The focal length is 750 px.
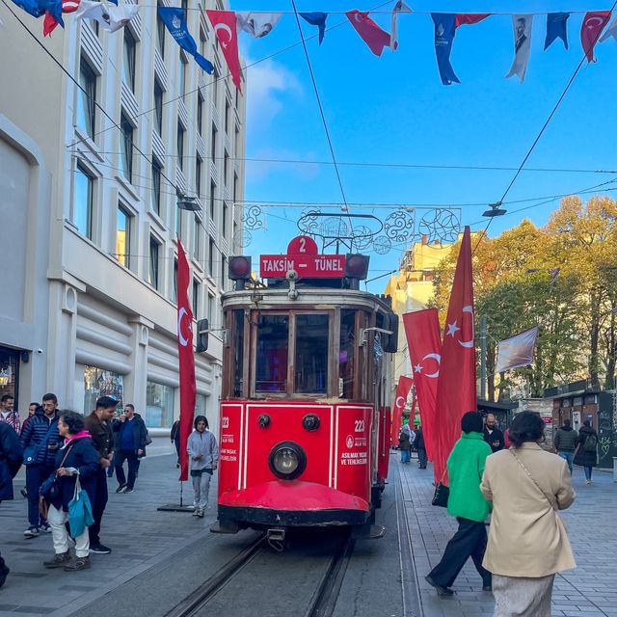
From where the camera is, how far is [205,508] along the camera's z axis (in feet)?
40.3

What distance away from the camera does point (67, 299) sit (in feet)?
56.4

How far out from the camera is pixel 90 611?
602cm

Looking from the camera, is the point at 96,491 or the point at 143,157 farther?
the point at 143,157

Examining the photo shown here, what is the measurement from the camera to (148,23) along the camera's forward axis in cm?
2398

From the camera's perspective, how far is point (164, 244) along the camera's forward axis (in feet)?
86.7

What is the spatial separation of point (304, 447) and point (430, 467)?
19100 millimetres

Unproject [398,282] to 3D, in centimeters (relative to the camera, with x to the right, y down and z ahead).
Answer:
(861, -244, 7188)

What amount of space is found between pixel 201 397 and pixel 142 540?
27.6 metres

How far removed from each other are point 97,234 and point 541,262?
2250cm

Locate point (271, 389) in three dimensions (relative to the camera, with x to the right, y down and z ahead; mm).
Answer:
(-425, 933, 8617)

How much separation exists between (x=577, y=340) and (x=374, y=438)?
86.7ft

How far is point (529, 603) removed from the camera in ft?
14.1

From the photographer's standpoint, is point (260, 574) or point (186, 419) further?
point (186, 419)

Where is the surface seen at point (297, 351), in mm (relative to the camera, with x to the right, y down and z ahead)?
(-128, 494, 8656)

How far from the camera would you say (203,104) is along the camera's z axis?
3306 cm

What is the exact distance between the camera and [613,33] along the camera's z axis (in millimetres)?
9031

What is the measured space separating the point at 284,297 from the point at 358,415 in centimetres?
159

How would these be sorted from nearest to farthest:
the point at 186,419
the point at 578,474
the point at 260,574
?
the point at 260,574 < the point at 186,419 < the point at 578,474

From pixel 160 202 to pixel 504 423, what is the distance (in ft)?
52.0

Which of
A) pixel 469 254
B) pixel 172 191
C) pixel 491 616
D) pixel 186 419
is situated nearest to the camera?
pixel 491 616

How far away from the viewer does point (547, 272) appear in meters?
33.7

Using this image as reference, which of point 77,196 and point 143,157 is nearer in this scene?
point 77,196
